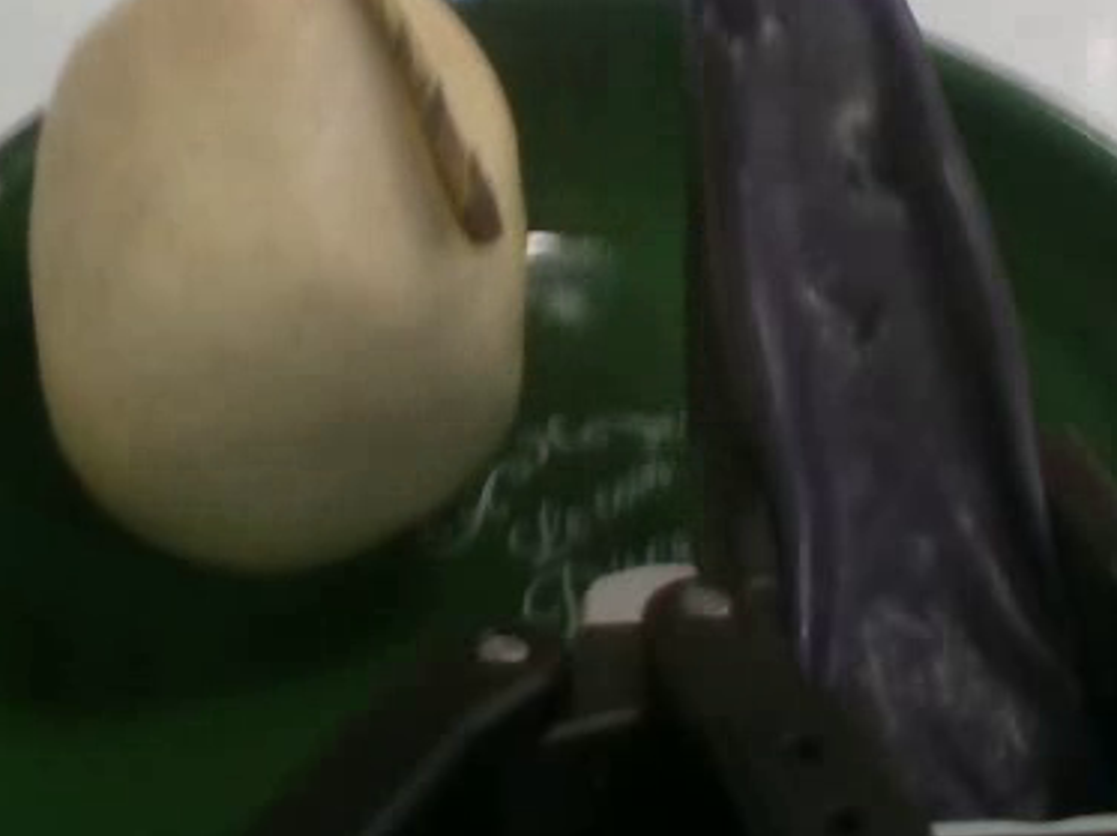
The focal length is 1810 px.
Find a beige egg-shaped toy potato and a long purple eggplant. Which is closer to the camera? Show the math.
Beige egg-shaped toy potato: at (277, 223), depth ≈ 21.3 cm
Long purple eggplant: at (854, 334), depth ≈ 16.9 cm
Depths: 16.9 < 21.3
Closer: long purple eggplant
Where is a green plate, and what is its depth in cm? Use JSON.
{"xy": [31, 711], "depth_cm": 24.0}
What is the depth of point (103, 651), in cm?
25.0
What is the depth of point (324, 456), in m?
0.229
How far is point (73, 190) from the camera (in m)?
0.223
